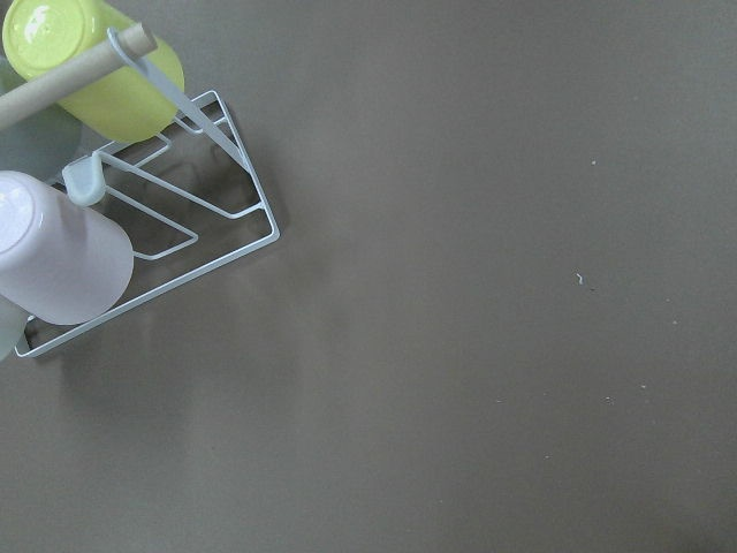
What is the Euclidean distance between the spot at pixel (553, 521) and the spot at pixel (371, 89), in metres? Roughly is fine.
I get 0.34m.

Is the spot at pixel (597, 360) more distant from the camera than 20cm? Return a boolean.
True

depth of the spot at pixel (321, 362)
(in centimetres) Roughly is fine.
Roughly 40cm from the viewpoint.

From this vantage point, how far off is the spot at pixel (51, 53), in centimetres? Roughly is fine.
I'd estimate 28cm.

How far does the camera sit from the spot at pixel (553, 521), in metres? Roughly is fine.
Close to 0.37m.

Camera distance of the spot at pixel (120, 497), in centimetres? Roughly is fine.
Approximately 41cm.

